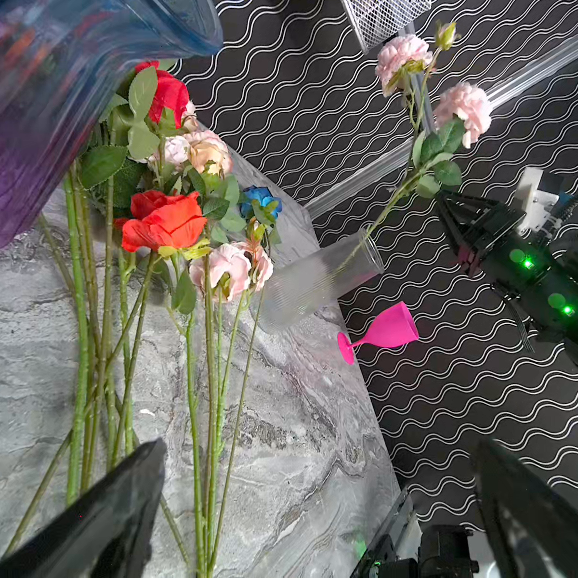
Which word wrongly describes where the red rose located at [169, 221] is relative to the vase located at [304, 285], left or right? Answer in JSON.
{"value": "right"}

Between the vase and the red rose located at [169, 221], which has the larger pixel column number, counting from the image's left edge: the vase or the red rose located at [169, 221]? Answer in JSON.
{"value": "the vase"}

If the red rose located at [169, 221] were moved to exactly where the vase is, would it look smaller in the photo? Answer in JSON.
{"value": "yes"}

